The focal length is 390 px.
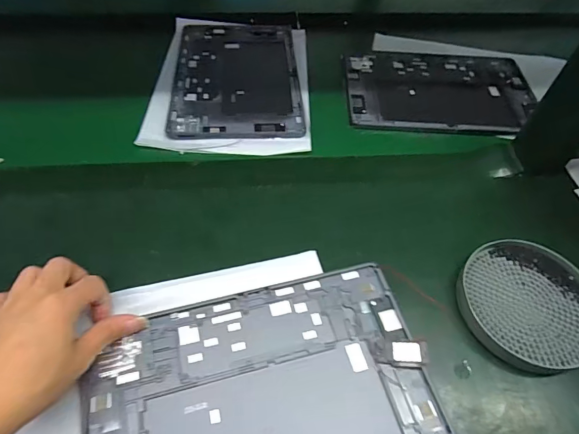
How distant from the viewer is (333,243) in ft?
1.22

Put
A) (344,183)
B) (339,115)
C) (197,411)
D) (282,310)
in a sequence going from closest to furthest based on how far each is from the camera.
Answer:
(197,411) → (282,310) → (344,183) → (339,115)

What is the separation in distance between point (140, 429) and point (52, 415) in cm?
6.8

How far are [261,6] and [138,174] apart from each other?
82.1 cm

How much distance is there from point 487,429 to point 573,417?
69mm

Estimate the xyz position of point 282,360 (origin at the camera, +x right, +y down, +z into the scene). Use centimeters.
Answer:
(-0.6, 11.4, 30.9)

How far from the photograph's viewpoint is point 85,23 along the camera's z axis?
1459 millimetres

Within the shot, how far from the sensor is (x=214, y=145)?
45.0cm

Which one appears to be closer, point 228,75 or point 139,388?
point 139,388

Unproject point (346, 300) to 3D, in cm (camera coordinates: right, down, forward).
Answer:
(5.0, 7.3, 34.1)

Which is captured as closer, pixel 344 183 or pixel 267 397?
pixel 267 397

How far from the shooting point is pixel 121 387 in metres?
0.29

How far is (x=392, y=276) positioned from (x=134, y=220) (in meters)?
0.25

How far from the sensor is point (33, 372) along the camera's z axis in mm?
234

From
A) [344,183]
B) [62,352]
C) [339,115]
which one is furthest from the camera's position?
[339,115]

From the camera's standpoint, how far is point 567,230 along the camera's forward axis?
412mm

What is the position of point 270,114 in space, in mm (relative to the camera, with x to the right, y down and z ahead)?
(-24, -128, 487)

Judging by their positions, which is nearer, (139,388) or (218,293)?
(139,388)

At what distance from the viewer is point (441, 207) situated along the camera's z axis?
41.6cm

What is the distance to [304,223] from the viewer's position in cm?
38.4

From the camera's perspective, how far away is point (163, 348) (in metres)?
0.31

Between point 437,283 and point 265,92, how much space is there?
32.5 cm

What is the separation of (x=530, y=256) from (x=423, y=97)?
0.26 m
